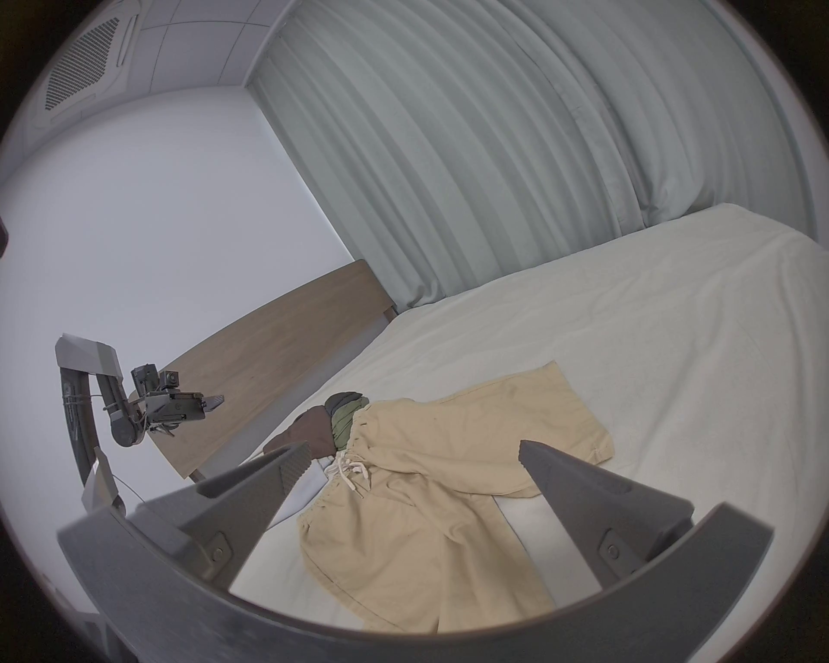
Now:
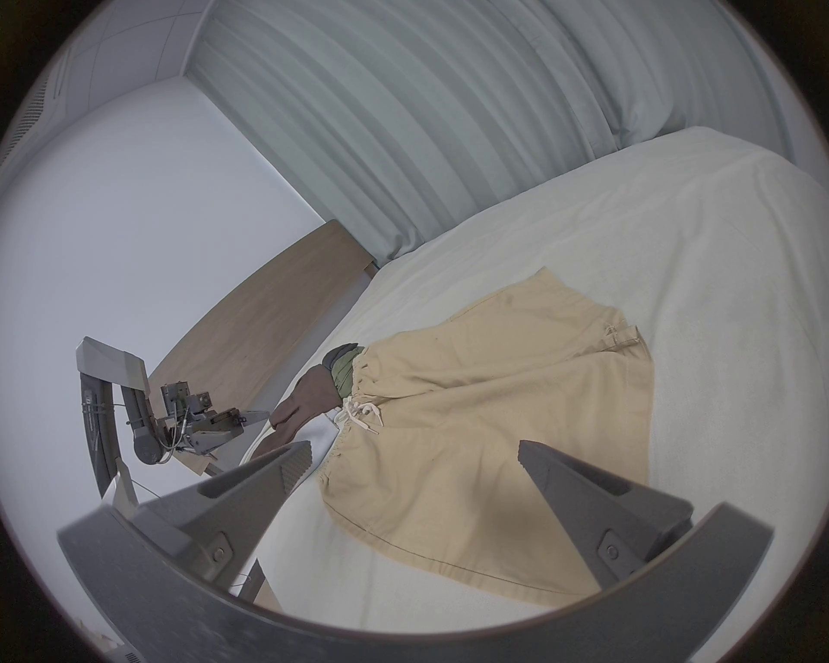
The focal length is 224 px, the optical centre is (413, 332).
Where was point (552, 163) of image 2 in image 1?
[579, 235]
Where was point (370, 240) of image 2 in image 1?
[393, 285]
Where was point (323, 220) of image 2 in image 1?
[352, 258]
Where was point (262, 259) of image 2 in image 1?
[287, 286]
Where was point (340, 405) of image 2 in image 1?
[333, 456]
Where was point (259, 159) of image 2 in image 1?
[302, 188]
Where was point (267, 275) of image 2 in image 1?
[288, 303]
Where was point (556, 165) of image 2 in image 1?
[582, 238]
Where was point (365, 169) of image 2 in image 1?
[399, 218]
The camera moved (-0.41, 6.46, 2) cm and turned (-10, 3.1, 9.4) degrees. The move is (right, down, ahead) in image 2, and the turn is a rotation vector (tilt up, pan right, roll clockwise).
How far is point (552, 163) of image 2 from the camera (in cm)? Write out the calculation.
Match in image 1: (579, 235)
Lens distortion: too large to triangulate
Depth by eye: about 76.0 cm
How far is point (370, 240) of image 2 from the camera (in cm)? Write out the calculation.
Match in image 1: (393, 285)
Lens distortion: small
With the camera's turn undone = (393, 285) rotated by (10, -3.1, -9.4) degrees = (368, 247)
Parallax in y = 247 - 240 = 7 px, too small to triangulate
Depth by eye: about 134.2 cm
